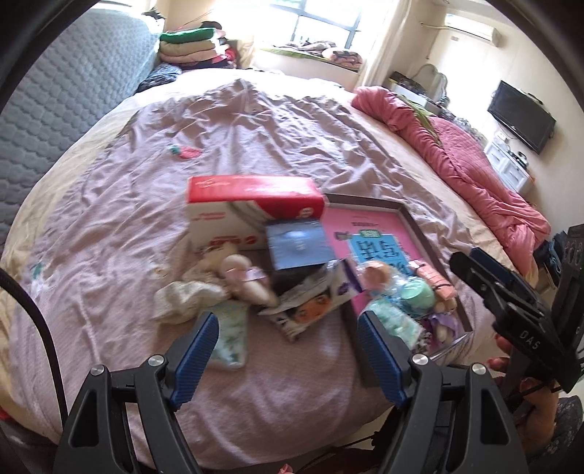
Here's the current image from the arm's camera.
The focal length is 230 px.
- distance between the bed at (256, 128) and the spot at pixel (385, 80): 312cm
- distant one of the bed at (256, 128), the spot at pixel (385, 80): the spot at pixel (385, 80)
- distance from camera to the spot at pixel (389, 251): 37cm
- range the spot at pixel (389, 251) to the spot at pixel (424, 125): 98cm
- dist the spot at pixel (225, 100) to the spot at pixel (433, 162): 85cm
- the spot at pixel (225, 100) distance to camera: 54cm
- lens-to-spot at pixel (433, 162) distance: 77cm
